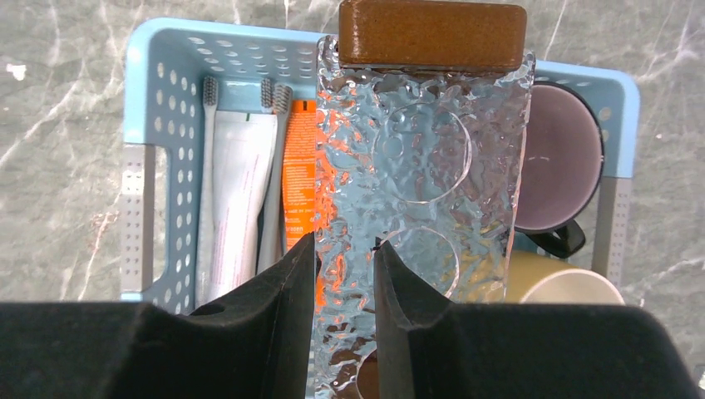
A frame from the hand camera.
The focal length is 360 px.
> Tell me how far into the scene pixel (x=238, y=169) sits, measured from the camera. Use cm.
25.5 centimetres.
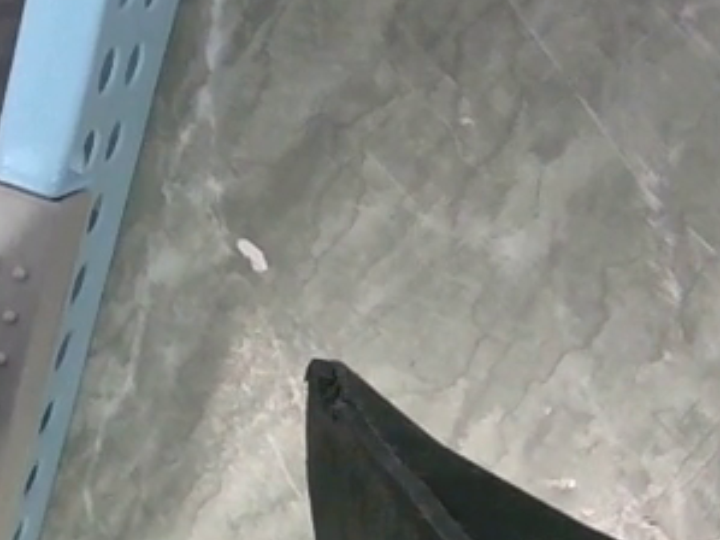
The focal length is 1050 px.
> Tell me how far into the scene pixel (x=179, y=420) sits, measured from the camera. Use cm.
22.8 centimetres.
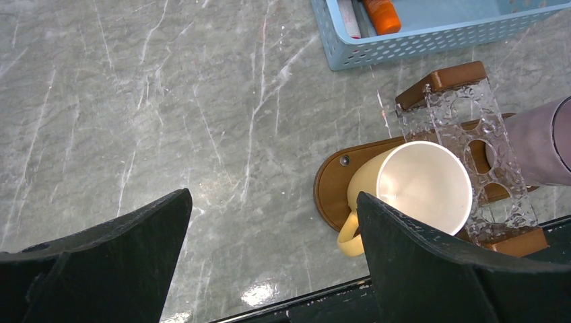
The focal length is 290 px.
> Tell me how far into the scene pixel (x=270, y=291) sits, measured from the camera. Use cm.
32.5 centimetres.
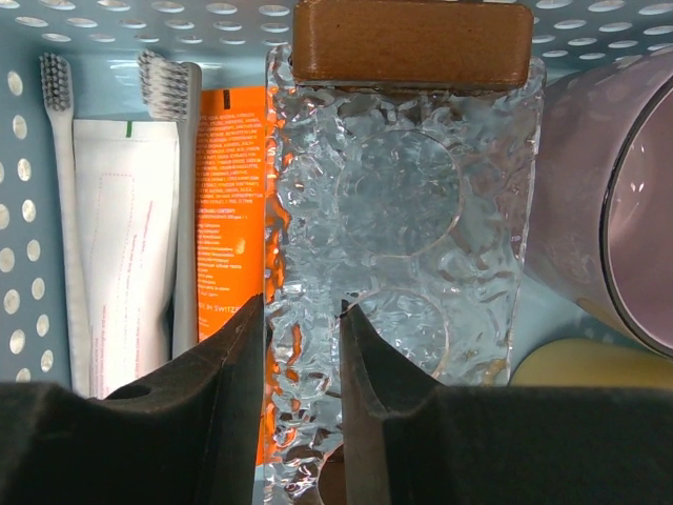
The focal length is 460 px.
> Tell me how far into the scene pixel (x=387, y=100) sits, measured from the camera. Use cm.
12.0 centimetres.
